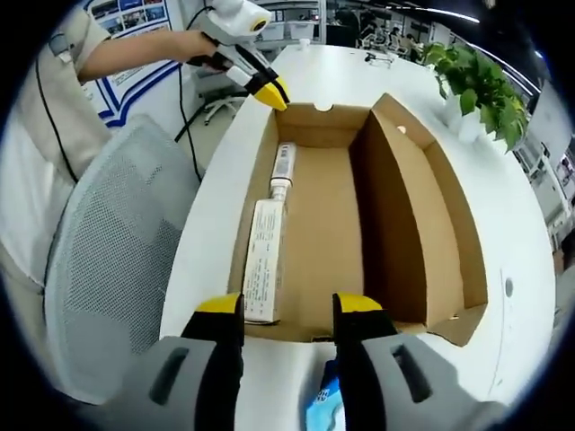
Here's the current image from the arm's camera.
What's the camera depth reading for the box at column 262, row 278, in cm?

15.1

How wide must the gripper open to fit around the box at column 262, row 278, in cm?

3.1

